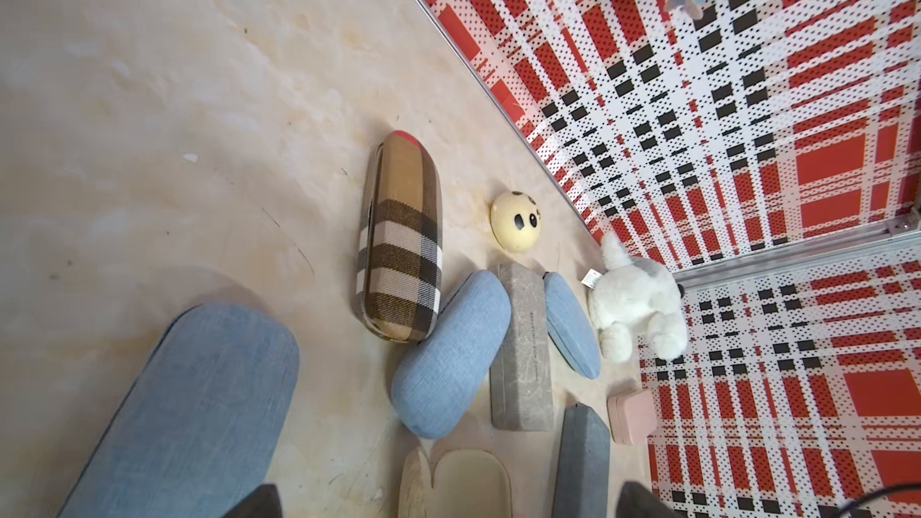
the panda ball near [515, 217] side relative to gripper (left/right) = right
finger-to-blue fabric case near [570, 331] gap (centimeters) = 37.3
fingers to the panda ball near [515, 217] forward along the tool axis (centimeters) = 32.5
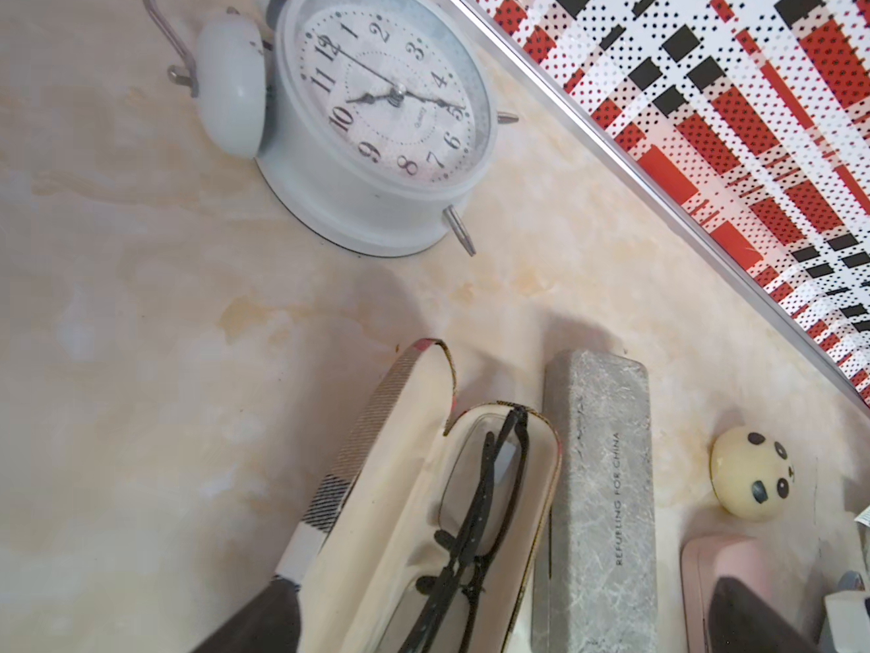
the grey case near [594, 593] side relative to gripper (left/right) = right
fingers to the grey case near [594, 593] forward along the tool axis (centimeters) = 8.8
